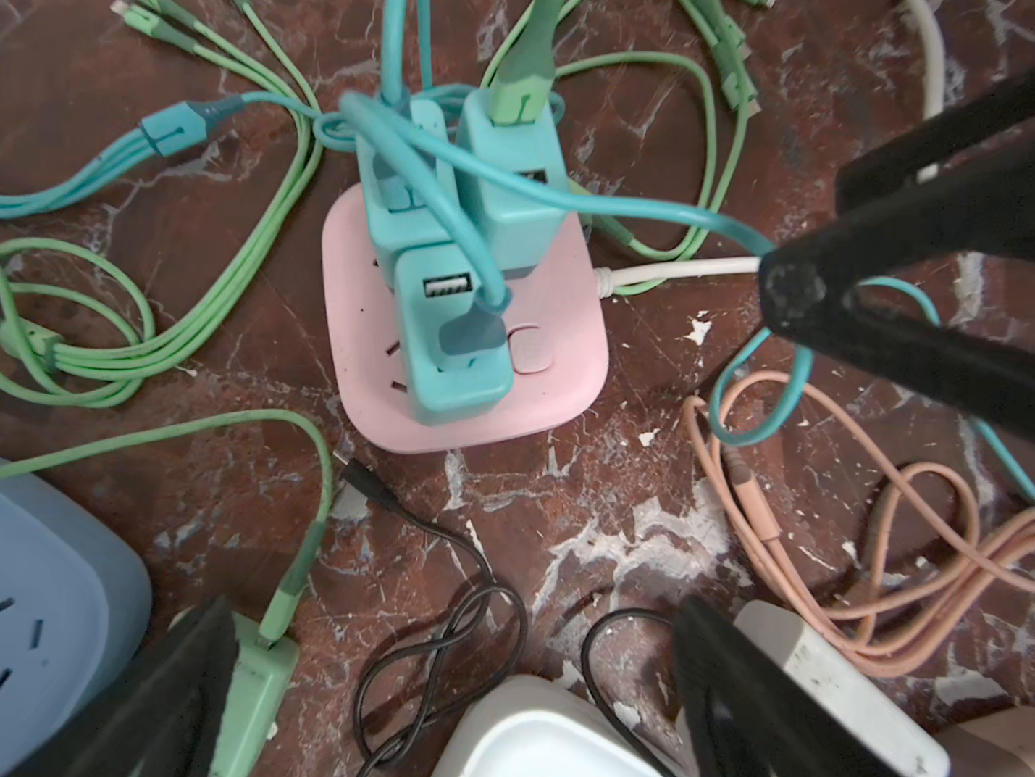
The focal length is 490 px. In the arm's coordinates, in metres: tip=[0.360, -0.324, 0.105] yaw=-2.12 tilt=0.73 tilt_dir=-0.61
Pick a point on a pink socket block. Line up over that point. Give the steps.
Pink socket block: at (555, 324)
Going straight down, the gripper lands at: (433, 562)
Gap right in the picture: about 0.043 m
Gap up in the picture: about 0.078 m
Picture right, in the arm's axes = (cos(yaw), sin(yaw)) = (cos(-2.12), sin(-2.12)) = (-0.522, -0.853)
Picture up, in the arm's axes = (-sin(yaw), cos(yaw)) = (0.853, -0.522)
Move = gap right * picture right + gap up * picture up = 0.043 * (-0.522, -0.853) + 0.078 * (0.853, -0.522) = (0.044, -0.077) m
Goal = tip + move = (0.360, -0.324) + (0.044, -0.077) = (0.404, -0.401) m
Distance to move = sqrt(0.044^2 + (-0.077)^2) = 0.089 m
Lined up already (within 0.02 m)? 0.089 >= 0.02, so no
